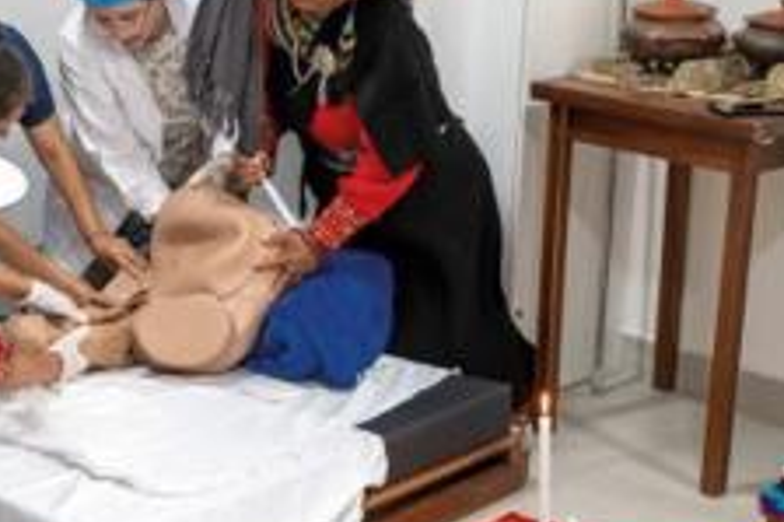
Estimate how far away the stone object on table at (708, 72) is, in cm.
382.8
